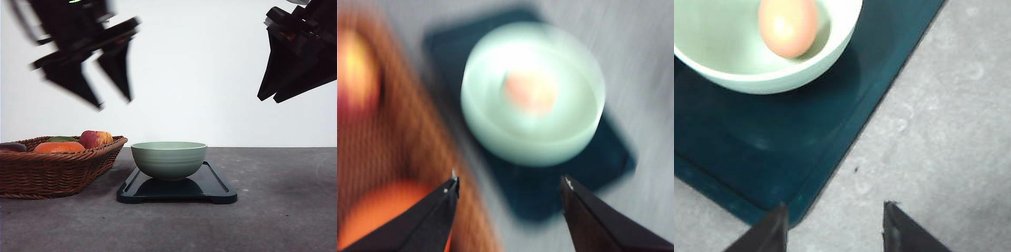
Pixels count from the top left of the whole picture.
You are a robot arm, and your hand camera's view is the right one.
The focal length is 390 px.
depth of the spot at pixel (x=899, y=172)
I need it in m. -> Close to 0.267 meters.
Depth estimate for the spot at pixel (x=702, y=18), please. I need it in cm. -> Depth: 28.8 centimeters.
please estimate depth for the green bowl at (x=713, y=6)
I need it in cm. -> Depth: 29.3 centimeters.
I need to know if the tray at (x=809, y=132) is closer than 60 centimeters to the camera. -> yes
